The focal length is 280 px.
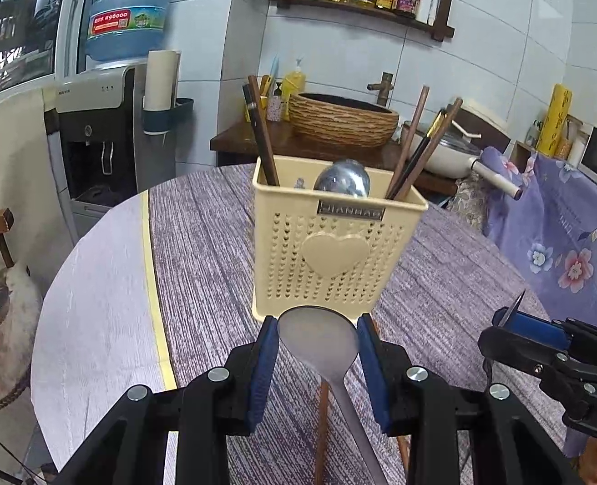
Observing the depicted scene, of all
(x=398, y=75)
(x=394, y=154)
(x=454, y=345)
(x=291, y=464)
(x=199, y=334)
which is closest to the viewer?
(x=291, y=464)

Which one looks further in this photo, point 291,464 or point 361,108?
point 361,108

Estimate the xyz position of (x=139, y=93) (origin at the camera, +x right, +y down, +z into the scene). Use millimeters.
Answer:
(-432, -396, 579)

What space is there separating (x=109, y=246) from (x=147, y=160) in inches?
19.87

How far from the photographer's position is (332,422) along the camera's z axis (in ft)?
0.665

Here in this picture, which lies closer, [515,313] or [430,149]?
[515,313]

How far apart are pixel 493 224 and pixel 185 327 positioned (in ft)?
2.887

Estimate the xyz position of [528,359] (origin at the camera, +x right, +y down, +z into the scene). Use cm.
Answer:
(11.0, 5.6, 9.1)

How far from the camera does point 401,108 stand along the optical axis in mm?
1071

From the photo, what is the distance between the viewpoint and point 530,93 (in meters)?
0.856

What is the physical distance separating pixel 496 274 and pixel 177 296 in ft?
1.678

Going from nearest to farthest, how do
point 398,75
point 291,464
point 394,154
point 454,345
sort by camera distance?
point 291,464
point 454,345
point 394,154
point 398,75

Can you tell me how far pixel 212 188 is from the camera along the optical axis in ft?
1.678

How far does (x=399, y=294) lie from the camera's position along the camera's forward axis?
13.60 inches

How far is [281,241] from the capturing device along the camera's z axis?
0.224 meters

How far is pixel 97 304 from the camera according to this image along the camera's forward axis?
0.848 ft

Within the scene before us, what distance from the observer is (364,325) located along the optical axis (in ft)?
0.356

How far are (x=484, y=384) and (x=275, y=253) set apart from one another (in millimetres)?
274

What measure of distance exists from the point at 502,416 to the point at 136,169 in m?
0.868

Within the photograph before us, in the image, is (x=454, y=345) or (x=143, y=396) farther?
(x=454, y=345)

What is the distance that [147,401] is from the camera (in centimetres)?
6.3

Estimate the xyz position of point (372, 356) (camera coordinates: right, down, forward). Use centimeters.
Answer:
(2.5, 3.9, 8.7)

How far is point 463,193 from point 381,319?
2.272 feet
